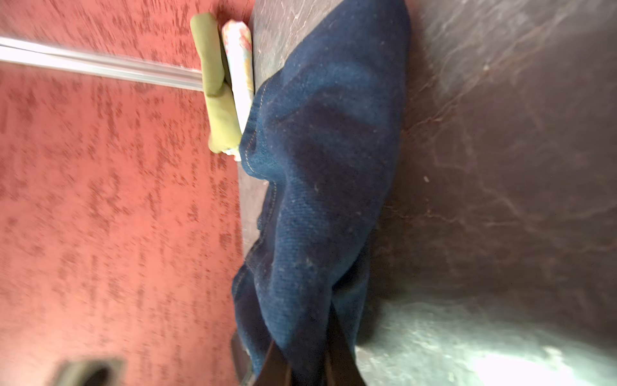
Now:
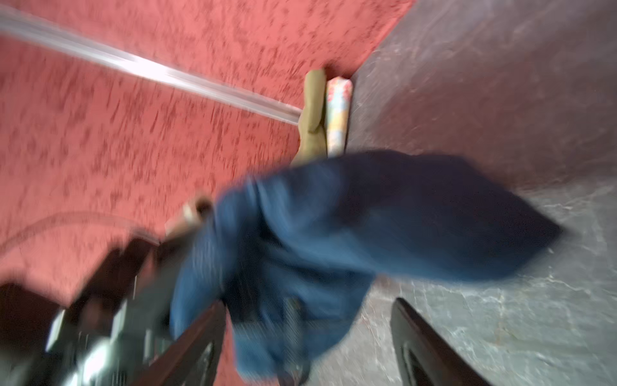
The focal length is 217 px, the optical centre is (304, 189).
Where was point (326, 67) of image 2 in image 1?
[218, 11]
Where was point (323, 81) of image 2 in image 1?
[214, 29]
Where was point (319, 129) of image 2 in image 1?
[224, 91]
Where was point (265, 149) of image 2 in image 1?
[178, 128]
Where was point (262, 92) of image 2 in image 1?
[154, 56]
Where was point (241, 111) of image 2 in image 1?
[135, 84]
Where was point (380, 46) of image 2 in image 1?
out of view
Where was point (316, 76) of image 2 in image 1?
[201, 23]
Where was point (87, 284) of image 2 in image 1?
moved
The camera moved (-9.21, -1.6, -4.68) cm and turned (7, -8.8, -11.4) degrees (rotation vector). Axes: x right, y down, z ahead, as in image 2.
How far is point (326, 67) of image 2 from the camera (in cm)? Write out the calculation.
In image 1: (218, 11)
Lens distortion: small, but non-square pixels can throw off triangulation
Depth by eye ~ 53.3 cm
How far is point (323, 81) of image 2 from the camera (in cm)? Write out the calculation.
In image 1: (214, 29)
Lens distortion: small, but non-square pixels can throw off triangulation
Depth by eye ~ 49.6 cm
